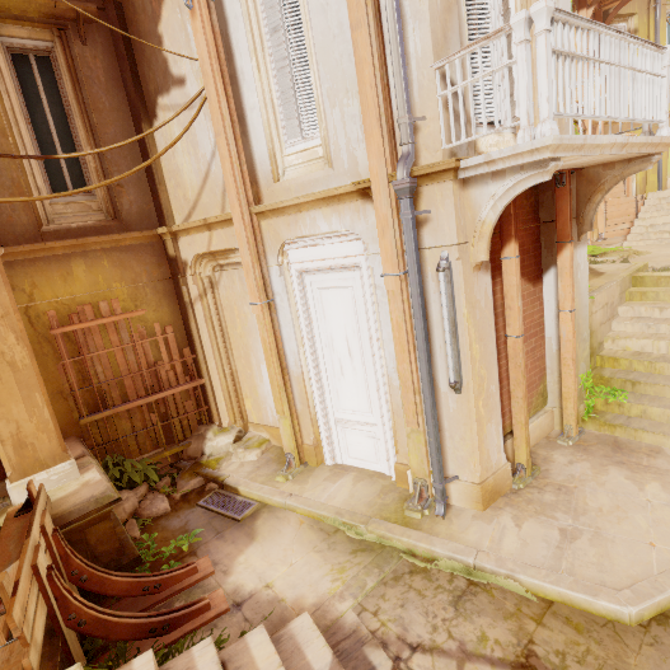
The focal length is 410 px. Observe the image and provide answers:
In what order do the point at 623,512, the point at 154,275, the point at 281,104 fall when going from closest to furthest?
1. the point at 623,512
2. the point at 281,104
3. the point at 154,275

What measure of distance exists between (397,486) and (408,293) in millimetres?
3152

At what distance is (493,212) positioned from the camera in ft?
14.8

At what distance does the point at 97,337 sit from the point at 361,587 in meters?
5.98

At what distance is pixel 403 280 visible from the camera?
5145mm

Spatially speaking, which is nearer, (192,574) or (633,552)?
(633,552)

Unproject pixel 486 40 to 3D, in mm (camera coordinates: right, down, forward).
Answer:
(1493, -2903, 3908)

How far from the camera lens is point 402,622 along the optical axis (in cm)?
443

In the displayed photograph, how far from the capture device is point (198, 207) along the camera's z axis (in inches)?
294

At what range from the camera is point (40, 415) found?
5.52m

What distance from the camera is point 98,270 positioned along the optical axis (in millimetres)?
7300

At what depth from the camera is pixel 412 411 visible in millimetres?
5597

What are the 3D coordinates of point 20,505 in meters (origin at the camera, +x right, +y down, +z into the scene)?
(-3.70, 2.01, 4.95)

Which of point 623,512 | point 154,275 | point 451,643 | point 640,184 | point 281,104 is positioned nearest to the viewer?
point 451,643

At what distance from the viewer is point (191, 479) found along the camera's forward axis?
7.70m

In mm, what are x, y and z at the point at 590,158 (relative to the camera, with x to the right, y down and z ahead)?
(2963, -2048, 4589)

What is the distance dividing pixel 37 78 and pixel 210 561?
329 inches

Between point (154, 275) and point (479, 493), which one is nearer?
point (479, 493)

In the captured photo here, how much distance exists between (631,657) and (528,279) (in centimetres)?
471

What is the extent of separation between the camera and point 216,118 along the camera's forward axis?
19.4 ft

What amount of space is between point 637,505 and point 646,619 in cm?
158

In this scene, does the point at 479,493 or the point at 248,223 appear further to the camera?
the point at 248,223

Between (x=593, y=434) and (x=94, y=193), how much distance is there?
9.84 metres
